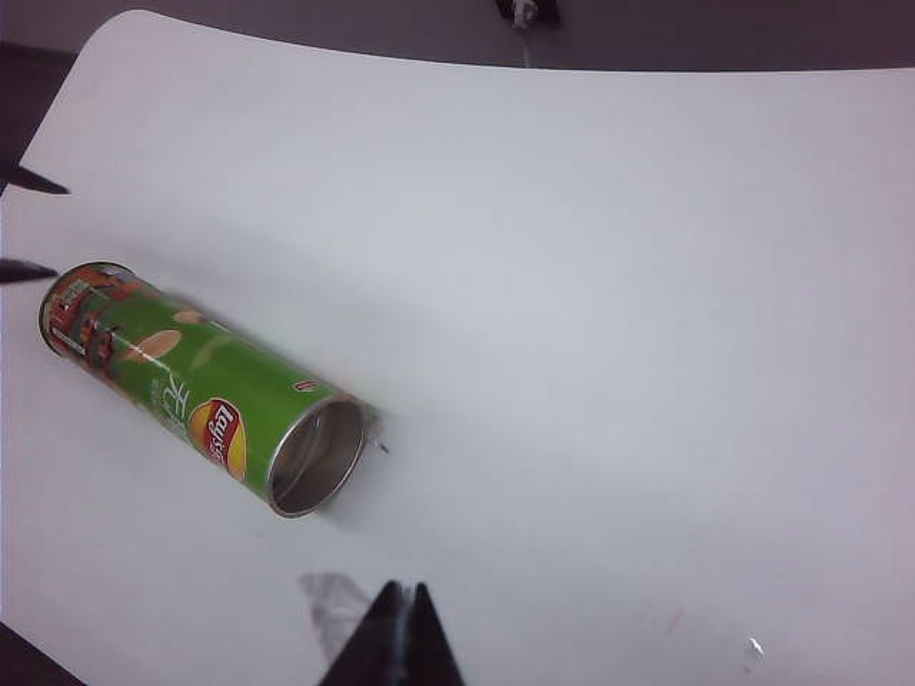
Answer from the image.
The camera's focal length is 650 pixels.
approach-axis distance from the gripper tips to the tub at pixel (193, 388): 20.6cm.
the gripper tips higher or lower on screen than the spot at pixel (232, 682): Higher.
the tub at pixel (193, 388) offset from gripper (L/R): Left 13.4cm.
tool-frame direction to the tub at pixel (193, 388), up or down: Down.
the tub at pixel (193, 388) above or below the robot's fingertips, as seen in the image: Above.
